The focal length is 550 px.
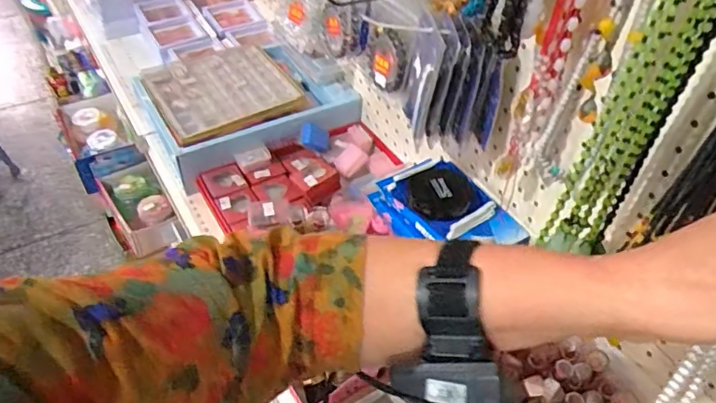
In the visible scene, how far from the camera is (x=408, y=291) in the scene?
1.072 ft

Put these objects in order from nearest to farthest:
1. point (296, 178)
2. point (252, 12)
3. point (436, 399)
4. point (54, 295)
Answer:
point (54, 295), point (436, 399), point (296, 178), point (252, 12)

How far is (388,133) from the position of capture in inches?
31.27

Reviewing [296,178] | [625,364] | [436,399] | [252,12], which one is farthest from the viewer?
[252,12]

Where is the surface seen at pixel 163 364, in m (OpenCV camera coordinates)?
(-0.097, 0.082, 0.275)

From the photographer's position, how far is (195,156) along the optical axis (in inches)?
28.46

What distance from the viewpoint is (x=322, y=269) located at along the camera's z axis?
32.9 centimetres

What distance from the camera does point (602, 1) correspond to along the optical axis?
44.6cm

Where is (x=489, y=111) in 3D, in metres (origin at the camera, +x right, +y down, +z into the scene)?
(0.134, -0.092, 0.563)

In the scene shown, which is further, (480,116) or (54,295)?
(480,116)

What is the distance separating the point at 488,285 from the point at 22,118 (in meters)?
2.402

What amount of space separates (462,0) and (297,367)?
1.049 feet

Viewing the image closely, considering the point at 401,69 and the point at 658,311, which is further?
the point at 401,69

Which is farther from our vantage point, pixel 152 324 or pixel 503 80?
pixel 503 80

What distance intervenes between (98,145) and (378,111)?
67.2 centimetres

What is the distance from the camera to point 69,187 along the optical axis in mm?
1904

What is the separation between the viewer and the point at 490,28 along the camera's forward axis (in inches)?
17.42

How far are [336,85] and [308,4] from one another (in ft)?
0.476

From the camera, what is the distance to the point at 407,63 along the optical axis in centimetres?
57.9

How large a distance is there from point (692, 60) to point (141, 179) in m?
1.020

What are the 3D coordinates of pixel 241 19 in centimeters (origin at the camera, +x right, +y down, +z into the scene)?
(-21.2, -33.2, 100.4)

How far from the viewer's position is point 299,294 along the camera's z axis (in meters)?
0.326

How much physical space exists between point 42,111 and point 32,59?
25.7cm
